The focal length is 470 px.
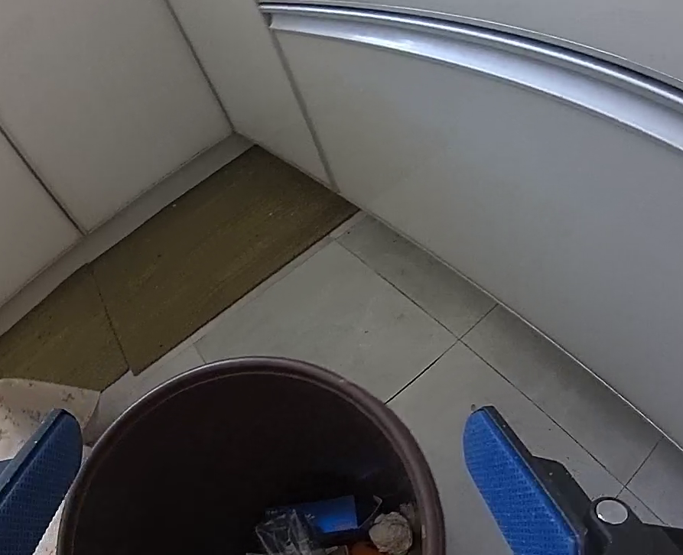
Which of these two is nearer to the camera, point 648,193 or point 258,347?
point 648,193

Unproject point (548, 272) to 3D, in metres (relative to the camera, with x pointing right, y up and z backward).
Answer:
(0.196, 0.005, -0.416)

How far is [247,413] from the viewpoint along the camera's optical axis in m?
0.348

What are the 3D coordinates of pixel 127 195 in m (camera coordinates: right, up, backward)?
(-0.452, 0.179, -0.923)

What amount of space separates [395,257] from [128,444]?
521mm

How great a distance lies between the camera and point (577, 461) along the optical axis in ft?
1.532

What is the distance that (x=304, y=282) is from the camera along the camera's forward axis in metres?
0.760

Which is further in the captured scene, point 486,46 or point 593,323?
point 593,323

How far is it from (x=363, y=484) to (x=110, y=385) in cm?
49.7

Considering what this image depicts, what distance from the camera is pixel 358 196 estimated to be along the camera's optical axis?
27.10 inches

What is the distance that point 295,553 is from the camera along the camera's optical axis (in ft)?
1.360

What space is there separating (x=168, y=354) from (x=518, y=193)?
0.596 meters

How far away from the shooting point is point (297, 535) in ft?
1.359

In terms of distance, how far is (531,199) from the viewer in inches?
14.76

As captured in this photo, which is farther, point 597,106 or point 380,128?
point 380,128

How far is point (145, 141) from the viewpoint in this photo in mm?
889

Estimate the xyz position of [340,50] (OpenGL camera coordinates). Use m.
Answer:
(0.005, 0.239, -0.458)

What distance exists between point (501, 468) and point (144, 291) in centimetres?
86.7

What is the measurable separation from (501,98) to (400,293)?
1.316ft

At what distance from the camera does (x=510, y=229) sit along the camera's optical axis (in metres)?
0.428

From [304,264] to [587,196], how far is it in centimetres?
53.3

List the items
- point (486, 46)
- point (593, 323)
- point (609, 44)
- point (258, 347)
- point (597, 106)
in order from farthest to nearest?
point (258, 347) > point (593, 323) > point (486, 46) > point (597, 106) > point (609, 44)

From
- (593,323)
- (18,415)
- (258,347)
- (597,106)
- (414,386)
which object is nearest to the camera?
(597,106)
